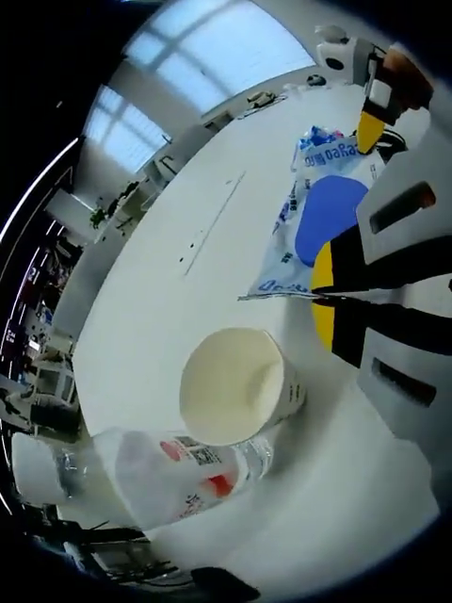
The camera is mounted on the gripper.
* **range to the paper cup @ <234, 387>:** 142 millimetres
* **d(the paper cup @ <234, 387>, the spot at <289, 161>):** 400 millimetres
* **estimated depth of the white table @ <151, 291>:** 390 millimetres
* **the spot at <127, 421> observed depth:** 255 millimetres
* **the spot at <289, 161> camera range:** 316 millimetres
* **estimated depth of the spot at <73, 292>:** 740 millimetres
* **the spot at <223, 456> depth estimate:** 85 millimetres
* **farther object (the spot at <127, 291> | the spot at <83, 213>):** the spot at <83, 213>
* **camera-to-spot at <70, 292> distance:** 731 millimetres
